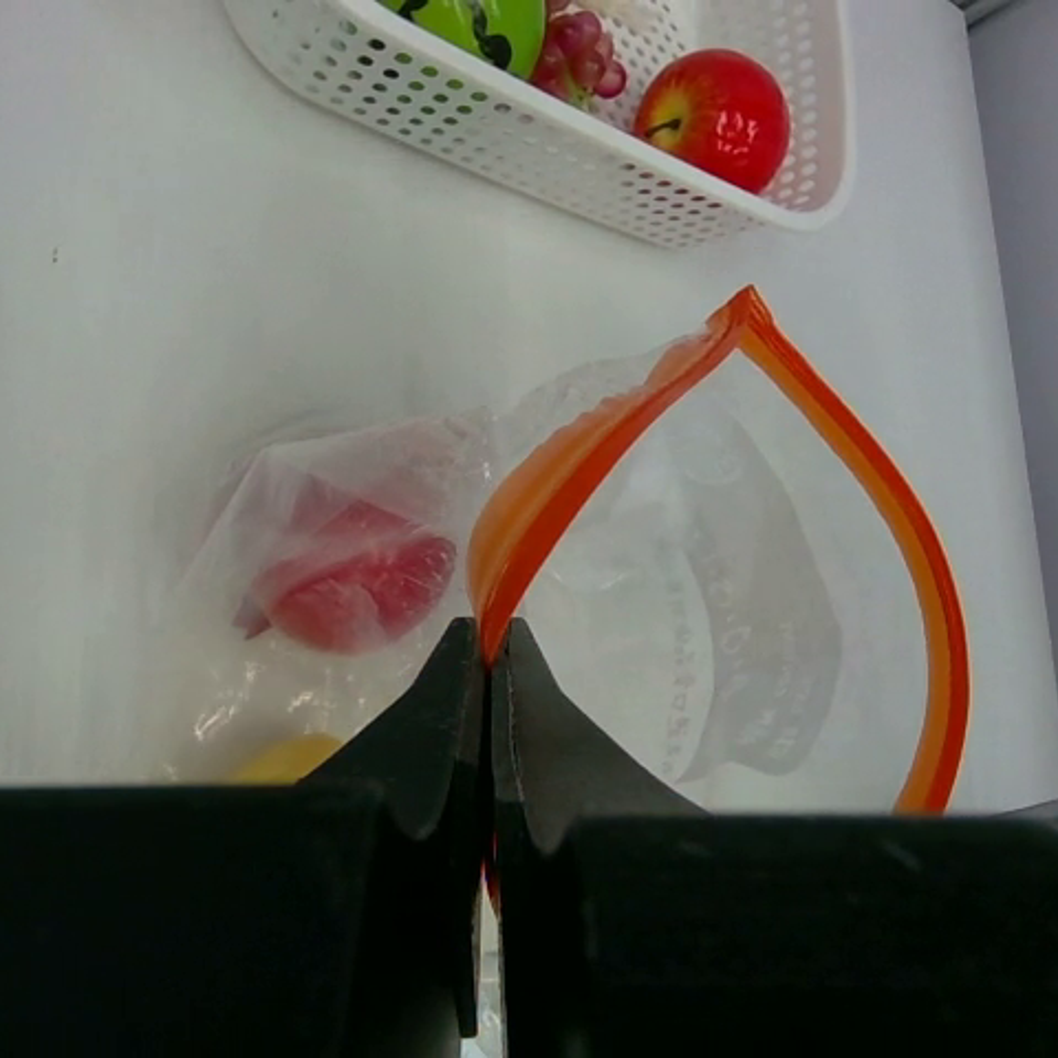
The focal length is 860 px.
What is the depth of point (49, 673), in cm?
28.7
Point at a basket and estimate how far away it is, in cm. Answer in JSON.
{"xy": [351, 56], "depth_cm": 32.9}
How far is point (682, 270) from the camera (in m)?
0.50
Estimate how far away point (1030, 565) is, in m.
0.70
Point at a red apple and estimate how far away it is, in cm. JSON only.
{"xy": [715, 109], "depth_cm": 43.2}
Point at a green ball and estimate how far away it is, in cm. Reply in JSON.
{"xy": [503, 31], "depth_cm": 34.3}
